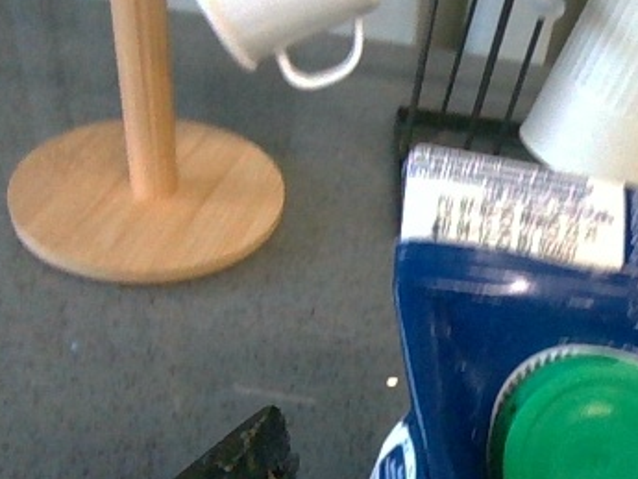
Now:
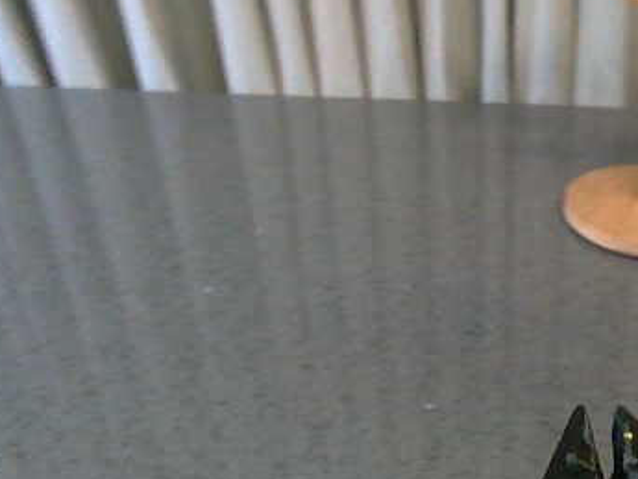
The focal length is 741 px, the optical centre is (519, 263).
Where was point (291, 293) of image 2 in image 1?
out of view
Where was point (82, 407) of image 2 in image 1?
out of view
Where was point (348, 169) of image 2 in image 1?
out of view
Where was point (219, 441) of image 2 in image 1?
out of view
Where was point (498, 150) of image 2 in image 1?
out of view
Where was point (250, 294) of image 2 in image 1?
out of view
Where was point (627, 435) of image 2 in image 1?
on the gripper
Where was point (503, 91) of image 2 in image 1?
out of view
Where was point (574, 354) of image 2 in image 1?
out of view
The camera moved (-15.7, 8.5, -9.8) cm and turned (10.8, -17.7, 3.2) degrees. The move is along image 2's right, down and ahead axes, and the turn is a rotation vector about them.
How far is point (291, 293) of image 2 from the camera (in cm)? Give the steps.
Match in image 1: out of view, so can't triangulate
Estimated depth ≈ 42.1 cm
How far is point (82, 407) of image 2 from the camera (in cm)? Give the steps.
Match in image 1: out of view, so can't triangulate
Estimated depth ≈ 33.4 cm
